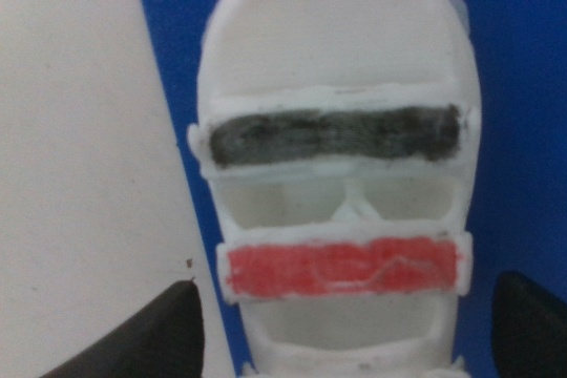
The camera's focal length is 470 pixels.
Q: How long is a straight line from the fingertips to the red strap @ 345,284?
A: approx. 30 mm
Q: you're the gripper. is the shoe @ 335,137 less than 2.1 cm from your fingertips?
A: no
